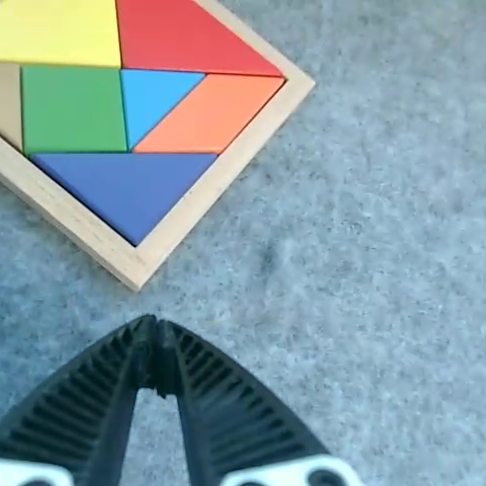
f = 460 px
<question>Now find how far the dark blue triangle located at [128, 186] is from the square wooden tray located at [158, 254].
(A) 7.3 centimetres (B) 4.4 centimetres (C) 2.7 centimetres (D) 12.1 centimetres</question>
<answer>(C) 2.7 centimetres</answer>
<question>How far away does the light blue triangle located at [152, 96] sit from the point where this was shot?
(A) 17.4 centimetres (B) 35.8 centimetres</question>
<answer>(A) 17.4 centimetres</answer>
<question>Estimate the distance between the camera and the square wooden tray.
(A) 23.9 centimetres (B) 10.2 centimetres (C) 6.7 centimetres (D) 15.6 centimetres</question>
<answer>(D) 15.6 centimetres</answer>
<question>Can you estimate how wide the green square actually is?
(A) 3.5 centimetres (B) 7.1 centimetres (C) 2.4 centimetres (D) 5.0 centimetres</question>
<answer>(A) 3.5 centimetres</answer>
